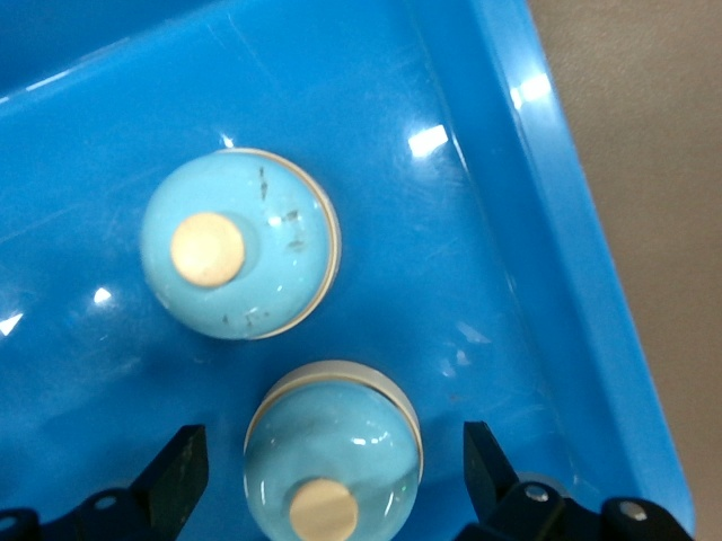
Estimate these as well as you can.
range to the point at 275,343: 16.6 cm.
the blue bell at 333,453 depth value: 13.2 cm.
3D dist the blue bell at 333,453 to the point at 275,343: 5.0 cm.
closer to viewer the point at 32,513 vs the point at 675,173: The point at 32,513.
the point at 352,233 camera depth: 16.0 cm.
the point at 121,374 distance from viewpoint: 16.8 cm.
the point at 78,372 range from camera: 16.8 cm.
